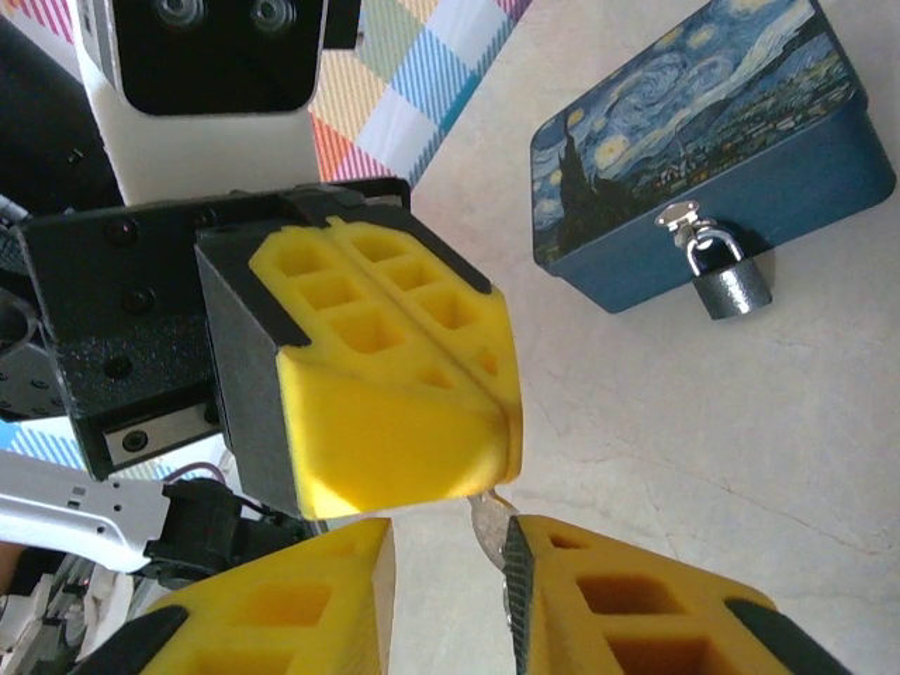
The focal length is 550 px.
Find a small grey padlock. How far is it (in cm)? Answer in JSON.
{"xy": [733, 288], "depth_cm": 29.1}
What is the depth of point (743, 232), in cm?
29.6
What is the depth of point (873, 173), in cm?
26.0
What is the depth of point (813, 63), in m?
0.247
